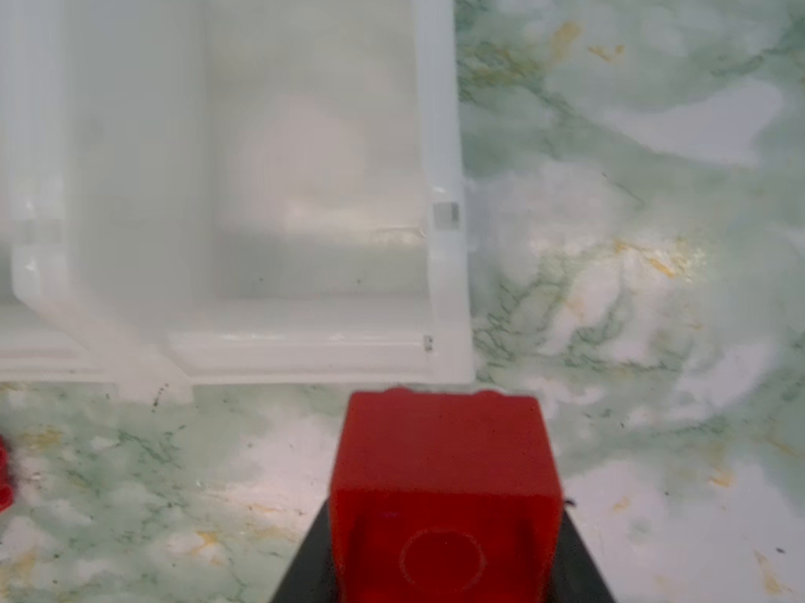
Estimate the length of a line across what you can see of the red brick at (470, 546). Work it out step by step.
True size ≈ 2.9 cm
Edges: (333, 546), (554, 546)
Apparent size = 554 - 333 = 221 px
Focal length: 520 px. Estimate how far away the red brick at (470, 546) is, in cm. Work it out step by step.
Distance = focal length * true size / apparent size = 520 * 2.9 / 221 = 6.8 cm
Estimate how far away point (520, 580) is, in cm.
7.0
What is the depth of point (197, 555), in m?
0.232
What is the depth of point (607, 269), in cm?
20.5
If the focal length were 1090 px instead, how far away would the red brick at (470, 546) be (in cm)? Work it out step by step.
Distance = focal length * true size / apparent size = 1090 * 2.9 / 221 = 14.3 cm
